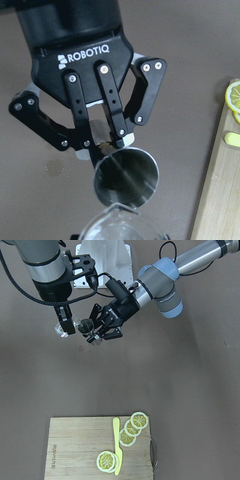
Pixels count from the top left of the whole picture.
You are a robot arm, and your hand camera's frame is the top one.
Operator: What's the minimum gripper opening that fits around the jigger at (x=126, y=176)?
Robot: Approximately 4.6 cm
